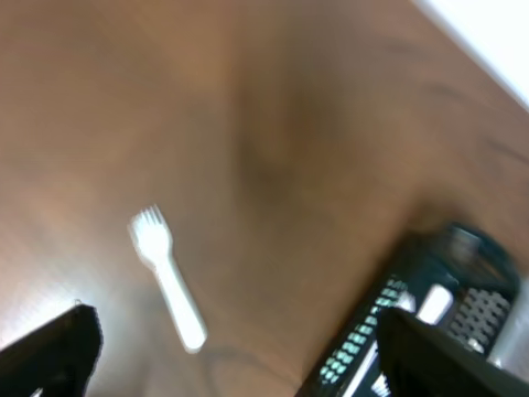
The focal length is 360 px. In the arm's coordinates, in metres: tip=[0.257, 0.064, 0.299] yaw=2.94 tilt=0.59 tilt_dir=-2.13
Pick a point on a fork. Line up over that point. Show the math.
Fork: at (151, 236)
Where the gripper would land: (169, 254)
Gap right in the picture ~ -0.020 m
Gap up in the picture ~ 0.020 m
Picture right, in the arm's axes = (cos(yaw), sin(yaw)) = (cos(2.94), sin(2.94)) = (-0.980, 0.200)
Picture up, in the arm's axes = (-sin(yaw), cos(yaw)) = (-0.200, -0.980)
Move = gap right * picture right + gap up * picture up = -0.020 * (-0.980, 0.200) + 0.020 * (-0.200, -0.980) = (0.016, -0.024) m
New position = tip + move = (0.257, 0.064) + (0.016, -0.024) = (0.273, 0.040) m
Distance to move = sqrt(0.016**2 + (-0.024)**2) = 0.029 m
Lined up to begin with (within 0.02 m)? 0.029 >= 0.02, so no
